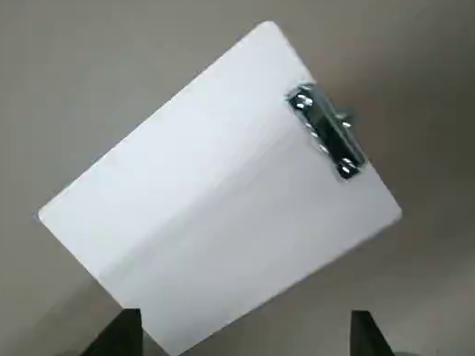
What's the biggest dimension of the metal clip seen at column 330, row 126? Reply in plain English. About 9.5 centimetres.
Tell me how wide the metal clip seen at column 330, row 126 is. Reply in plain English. Something like 3.6 centimetres.
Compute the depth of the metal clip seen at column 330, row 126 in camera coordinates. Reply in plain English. 33.0 centimetres or so.
